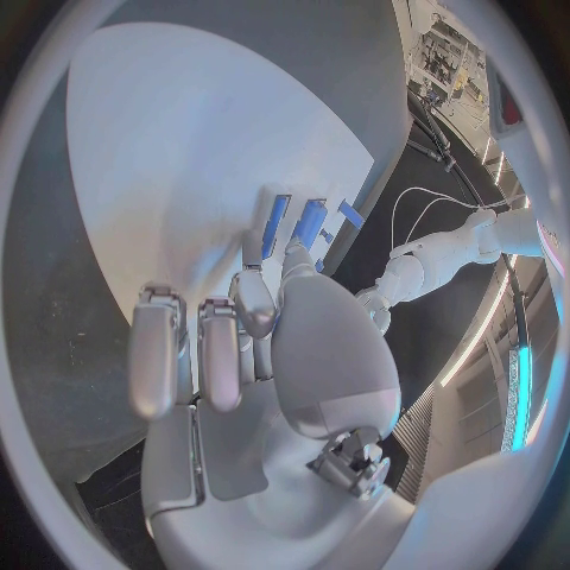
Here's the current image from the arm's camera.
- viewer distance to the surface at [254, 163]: 3.6 in.
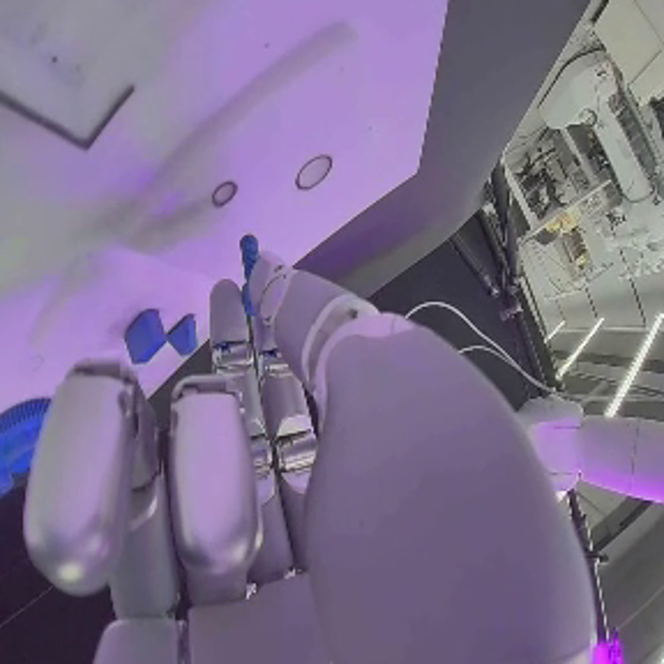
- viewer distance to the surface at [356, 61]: 4.5 in.
